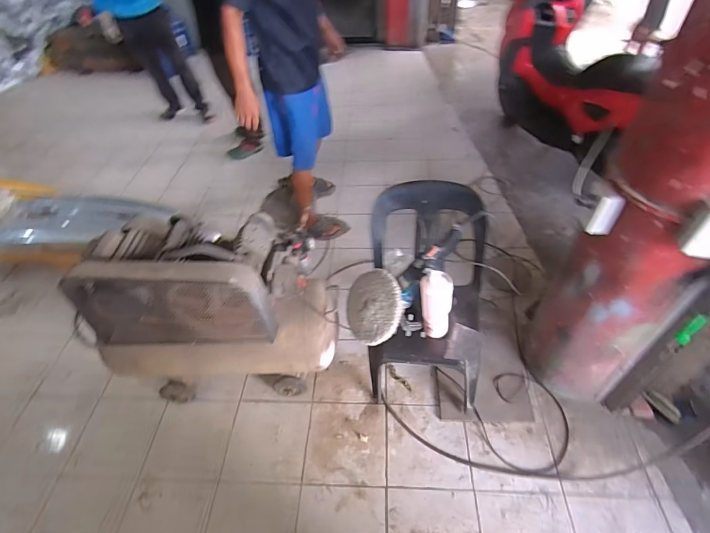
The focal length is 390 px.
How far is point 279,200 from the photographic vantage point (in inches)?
100.17

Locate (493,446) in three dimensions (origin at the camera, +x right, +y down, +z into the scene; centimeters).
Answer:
(50.6, 65.6, 140.8)

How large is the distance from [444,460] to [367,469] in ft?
0.903

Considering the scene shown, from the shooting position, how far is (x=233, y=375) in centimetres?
158.0

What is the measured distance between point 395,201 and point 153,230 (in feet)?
2.591

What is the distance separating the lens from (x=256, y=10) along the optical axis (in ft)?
4.880

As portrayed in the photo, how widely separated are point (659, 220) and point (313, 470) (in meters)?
1.293

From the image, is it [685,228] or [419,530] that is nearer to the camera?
[685,228]

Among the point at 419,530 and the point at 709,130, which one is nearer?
the point at 709,130

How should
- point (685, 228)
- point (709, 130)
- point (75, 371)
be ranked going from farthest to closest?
1. point (75, 371)
2. point (685, 228)
3. point (709, 130)

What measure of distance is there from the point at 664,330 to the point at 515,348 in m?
0.607

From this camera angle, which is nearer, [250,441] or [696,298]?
[696,298]

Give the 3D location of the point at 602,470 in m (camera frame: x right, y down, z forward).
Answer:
(0.873, 0.717, 1.355)

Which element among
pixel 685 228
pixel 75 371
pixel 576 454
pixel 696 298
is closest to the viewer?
pixel 685 228

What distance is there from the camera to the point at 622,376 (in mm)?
1349

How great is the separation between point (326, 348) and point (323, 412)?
1.094ft

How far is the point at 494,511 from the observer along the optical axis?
4.162 feet

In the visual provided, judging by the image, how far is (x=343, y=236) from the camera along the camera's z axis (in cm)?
216.4

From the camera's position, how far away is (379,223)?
4.440 ft

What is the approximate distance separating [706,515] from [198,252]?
183.8 cm

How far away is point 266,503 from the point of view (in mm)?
1305

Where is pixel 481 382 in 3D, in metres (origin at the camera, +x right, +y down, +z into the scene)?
(0.506, 0.463, 1.541)

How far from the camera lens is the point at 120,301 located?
116.1 centimetres
